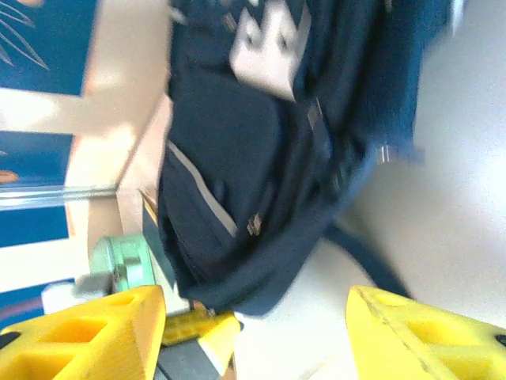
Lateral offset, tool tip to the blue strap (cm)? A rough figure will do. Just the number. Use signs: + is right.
10
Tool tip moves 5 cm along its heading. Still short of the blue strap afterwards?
Yes.
